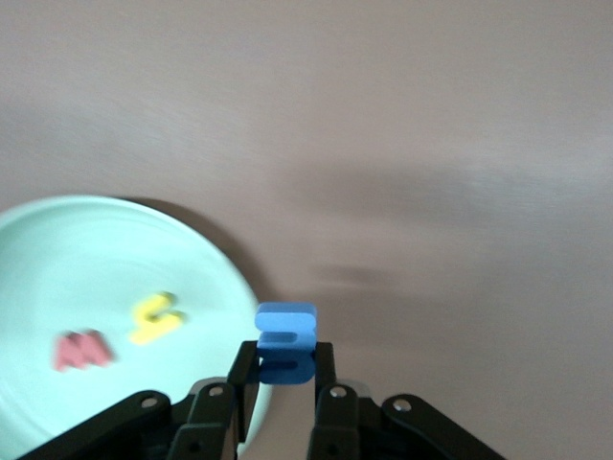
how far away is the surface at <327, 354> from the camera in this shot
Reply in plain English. In this image, the depth of the surface at <327, 354> is roughly 148 mm.
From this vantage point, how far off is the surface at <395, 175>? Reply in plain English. In camera coordinates, the surface at <395, 175> has a depth of 229 mm.
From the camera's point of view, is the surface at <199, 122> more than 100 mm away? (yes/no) yes
